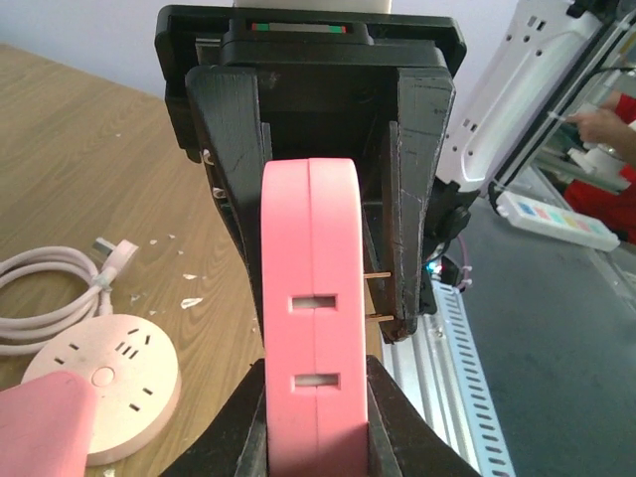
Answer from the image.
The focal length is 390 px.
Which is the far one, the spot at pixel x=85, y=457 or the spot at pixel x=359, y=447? The spot at pixel x=85, y=457.
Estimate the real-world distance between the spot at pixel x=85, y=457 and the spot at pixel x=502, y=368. Approx. 437 mm.
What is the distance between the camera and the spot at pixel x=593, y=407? Approx. 474 mm.
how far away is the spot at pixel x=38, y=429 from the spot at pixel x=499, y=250 Approx. 680 mm.
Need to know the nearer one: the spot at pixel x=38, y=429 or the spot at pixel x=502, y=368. The spot at pixel x=38, y=429.
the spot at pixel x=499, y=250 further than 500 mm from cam Yes.
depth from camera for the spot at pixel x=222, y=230 Approx. 483 mm.
